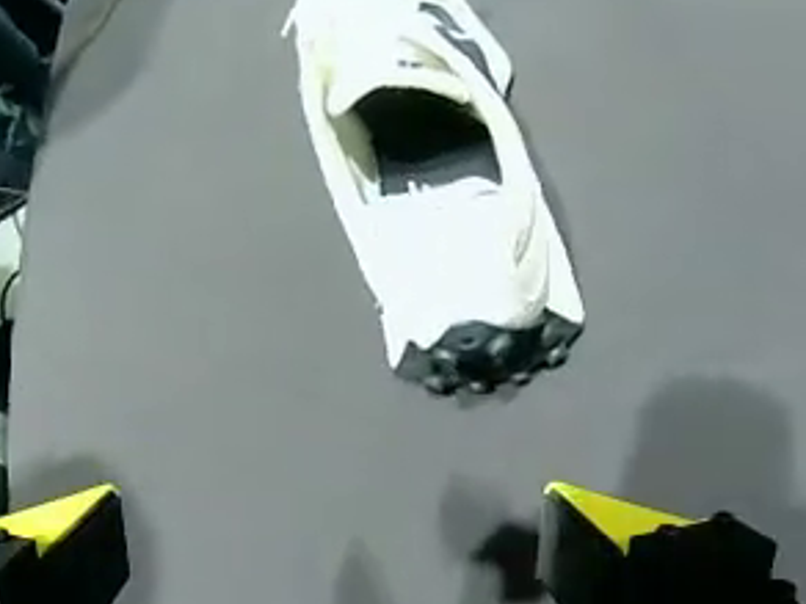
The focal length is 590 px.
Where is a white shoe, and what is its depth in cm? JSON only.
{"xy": [420, 150], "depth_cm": 27.9}
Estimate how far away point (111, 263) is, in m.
0.399
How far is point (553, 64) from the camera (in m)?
0.305
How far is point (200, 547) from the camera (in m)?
0.287
